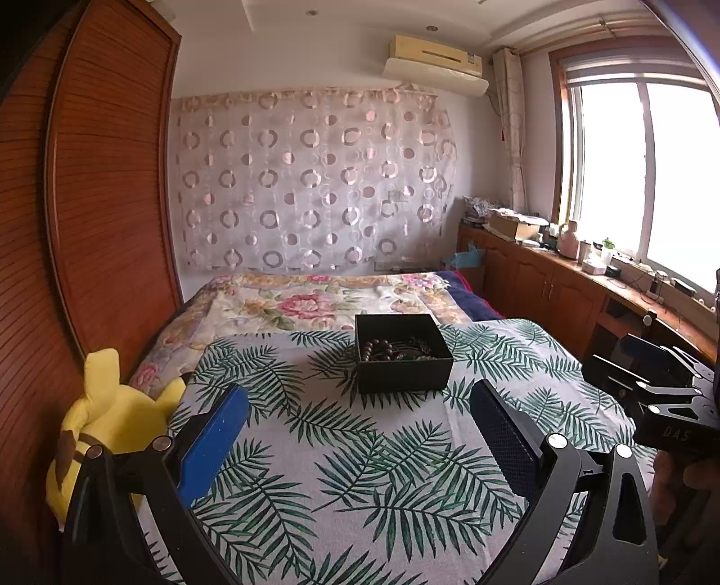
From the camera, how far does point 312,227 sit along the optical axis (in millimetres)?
2066

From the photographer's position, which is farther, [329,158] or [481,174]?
[481,174]

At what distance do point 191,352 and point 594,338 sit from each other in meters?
1.778

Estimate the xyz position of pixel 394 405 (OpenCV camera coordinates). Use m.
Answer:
(0.046, 0.131, 0.348)

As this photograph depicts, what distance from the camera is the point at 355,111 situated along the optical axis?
1729 millimetres

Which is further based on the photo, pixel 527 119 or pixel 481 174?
pixel 481 174

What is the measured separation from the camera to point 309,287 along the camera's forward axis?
1.418m

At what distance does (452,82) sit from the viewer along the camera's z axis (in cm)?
158.9

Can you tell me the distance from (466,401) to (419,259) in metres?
2.055

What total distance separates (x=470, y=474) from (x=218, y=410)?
27.6 centimetres

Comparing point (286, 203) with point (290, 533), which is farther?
point (286, 203)

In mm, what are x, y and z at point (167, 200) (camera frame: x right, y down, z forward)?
(-902, -494, 997)

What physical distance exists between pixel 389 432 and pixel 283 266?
2.009 meters

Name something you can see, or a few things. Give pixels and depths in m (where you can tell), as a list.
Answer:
- palm-leaf cloth (360, 472): 0.256 m
- yellow plush toy (107, 427)
- wooden wardrobe (90, 202)
- brown bead bracelet (376, 350)
- floral blanket (306, 301): 1.281 m
- black open box (402, 355)

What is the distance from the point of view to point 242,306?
117.1 centimetres

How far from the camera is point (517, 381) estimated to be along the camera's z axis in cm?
37.8

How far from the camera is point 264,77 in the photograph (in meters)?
1.484

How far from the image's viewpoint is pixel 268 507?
8.17 inches
